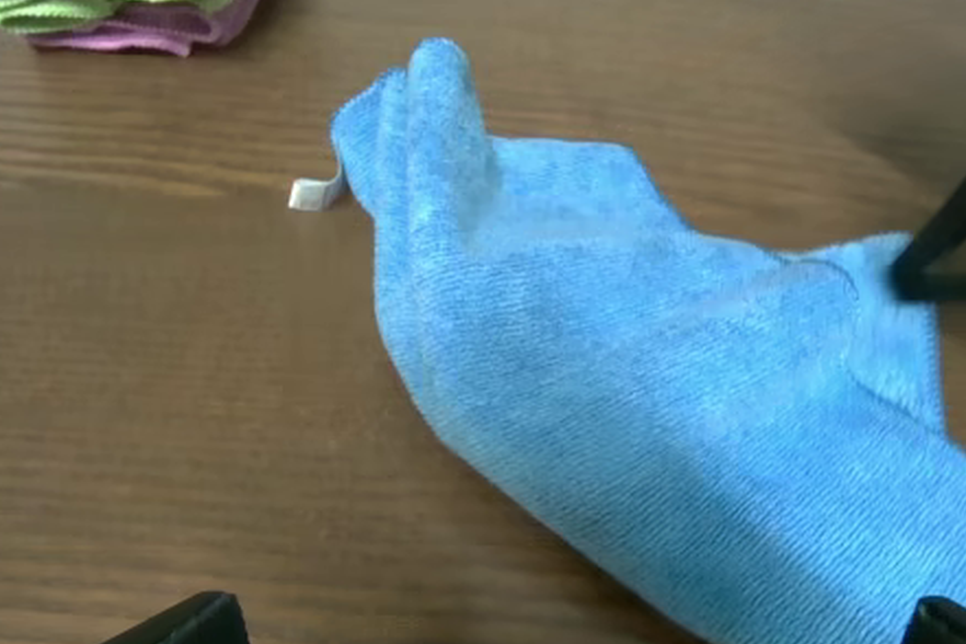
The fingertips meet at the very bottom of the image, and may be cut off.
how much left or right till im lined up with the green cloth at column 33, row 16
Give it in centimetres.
About 23.7 centimetres to the left, I think.
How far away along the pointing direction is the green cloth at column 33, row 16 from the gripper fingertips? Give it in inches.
That'd be 11.0 inches.
